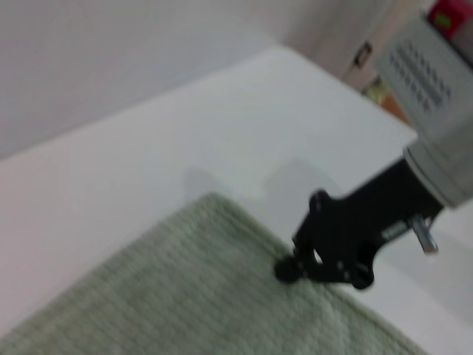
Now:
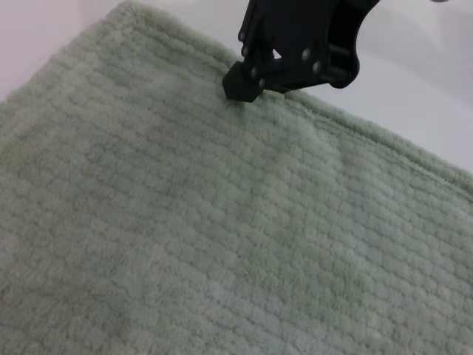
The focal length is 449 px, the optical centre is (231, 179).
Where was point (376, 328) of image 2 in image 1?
out of view
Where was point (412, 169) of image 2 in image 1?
[400, 353]
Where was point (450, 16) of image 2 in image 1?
[441, 239]
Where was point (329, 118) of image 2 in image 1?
[343, 301]
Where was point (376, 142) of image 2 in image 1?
[376, 327]
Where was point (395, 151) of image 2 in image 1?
[389, 337]
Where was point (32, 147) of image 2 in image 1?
[140, 284]
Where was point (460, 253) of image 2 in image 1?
out of view
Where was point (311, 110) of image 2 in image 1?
[330, 292]
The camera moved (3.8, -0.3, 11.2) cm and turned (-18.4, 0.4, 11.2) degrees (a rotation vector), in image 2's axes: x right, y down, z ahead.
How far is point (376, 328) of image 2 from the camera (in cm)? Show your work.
Same point in image 1: out of view, so can't triangulate
Depth by eye ~ 22.5 cm
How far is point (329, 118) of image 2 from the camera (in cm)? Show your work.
Same point in image 1: (343, 301)
Lens distortion: small
Corrected for the turn = (343, 301) rotated by (18.4, -0.4, -11.2) degrees = (344, 132)
Parallax in x = 344 - 329 = 15 px
Pixels from centre = 344 - 231 = 113 px
Depth = (focal length * move right - pixels from centre * move ahead) / parallax = (449 * 3.8 - 113 * 11.2) / 15 = (1706.2 - 1265.6) / 15 = 440.6 / 15 = 29.4 cm
